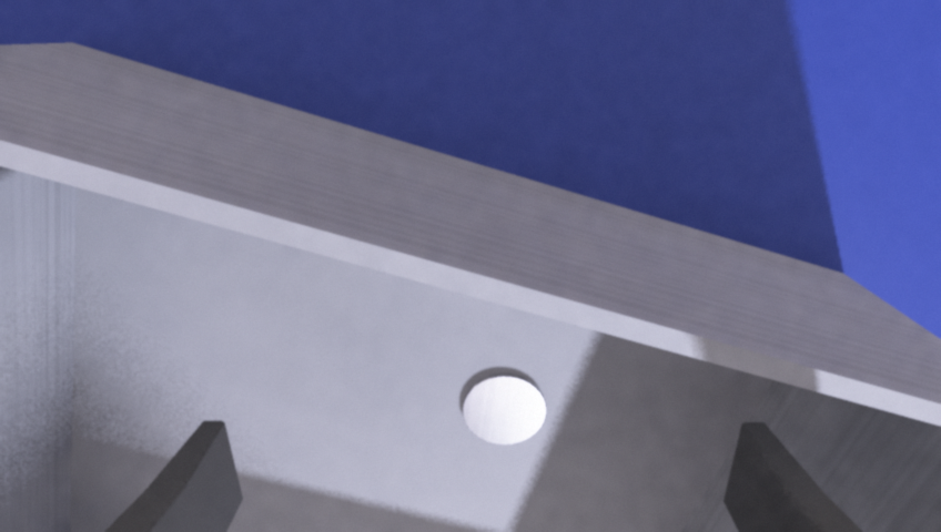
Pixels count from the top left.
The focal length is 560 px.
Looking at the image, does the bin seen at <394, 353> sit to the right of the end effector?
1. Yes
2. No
2
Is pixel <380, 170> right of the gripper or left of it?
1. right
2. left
2
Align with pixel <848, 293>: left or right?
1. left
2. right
2
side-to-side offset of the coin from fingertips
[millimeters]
7 millimetres to the right
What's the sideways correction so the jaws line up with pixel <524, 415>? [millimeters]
13 millimetres to the right
